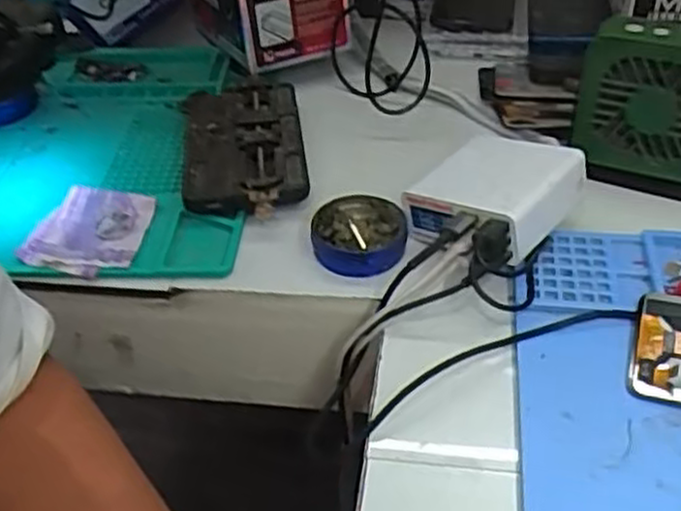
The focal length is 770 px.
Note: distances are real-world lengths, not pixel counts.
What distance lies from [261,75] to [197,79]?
0.073 meters

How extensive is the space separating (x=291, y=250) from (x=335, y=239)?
0.034 meters

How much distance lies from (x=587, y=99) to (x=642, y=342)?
0.610 feet

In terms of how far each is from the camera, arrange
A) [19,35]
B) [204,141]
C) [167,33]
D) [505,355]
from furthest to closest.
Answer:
[167,33] > [204,141] > [19,35] > [505,355]

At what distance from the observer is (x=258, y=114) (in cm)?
58.7

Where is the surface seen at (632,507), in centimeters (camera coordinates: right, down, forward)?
(13.6, 11.7, 35.9)

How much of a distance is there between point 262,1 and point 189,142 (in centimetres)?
13.2

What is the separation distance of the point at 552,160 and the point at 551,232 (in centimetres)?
4.5

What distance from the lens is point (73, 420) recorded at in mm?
379

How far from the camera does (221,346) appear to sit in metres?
0.522

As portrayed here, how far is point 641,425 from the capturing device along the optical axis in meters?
0.389

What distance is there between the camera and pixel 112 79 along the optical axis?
68.2cm

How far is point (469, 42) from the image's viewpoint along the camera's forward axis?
0.660 m

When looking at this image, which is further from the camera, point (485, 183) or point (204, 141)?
point (204, 141)

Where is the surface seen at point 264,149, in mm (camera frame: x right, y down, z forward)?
(-54, -76, 555)

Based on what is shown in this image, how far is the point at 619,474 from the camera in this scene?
0.370 metres

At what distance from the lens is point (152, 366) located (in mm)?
547

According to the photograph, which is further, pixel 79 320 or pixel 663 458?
pixel 79 320

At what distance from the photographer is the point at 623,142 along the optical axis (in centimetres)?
51.7

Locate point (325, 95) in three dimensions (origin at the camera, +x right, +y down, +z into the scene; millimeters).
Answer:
(-12, -132, 635)

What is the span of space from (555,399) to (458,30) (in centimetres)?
37.4

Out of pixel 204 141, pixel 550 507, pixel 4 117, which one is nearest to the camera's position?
pixel 550 507

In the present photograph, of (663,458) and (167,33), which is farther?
(167,33)
